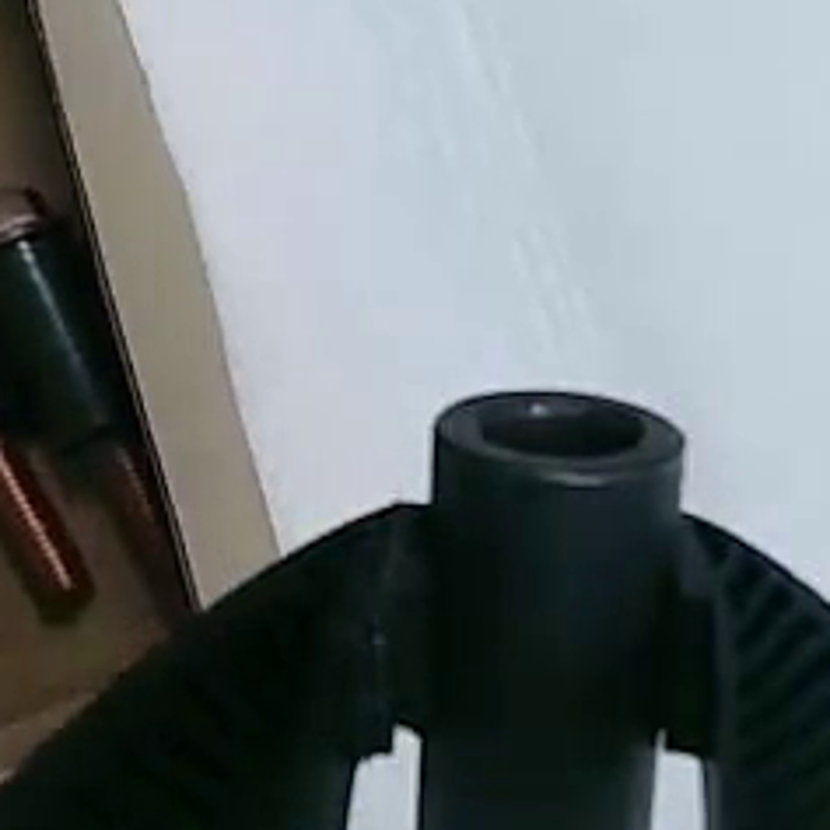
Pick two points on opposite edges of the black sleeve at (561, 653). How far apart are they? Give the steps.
Physical size ≈ 2.1 cm
Edge pixels: (435, 648), (680, 658)
Apparent size = √((680 - 435)² + (658 - 648)²) = 245 px
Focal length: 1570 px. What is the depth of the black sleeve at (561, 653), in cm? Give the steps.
Depth = focal length × physical size / apparent size = 1570 × 2.1 / 245 = 13.5 cm
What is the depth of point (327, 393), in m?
0.267
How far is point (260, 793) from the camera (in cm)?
9.8
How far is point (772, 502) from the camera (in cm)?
25.9
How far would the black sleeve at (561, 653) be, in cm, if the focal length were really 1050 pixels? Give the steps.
Depth = focal length × physical size / apparent size = 1050 × 2.1 / 245 = 9.0 cm
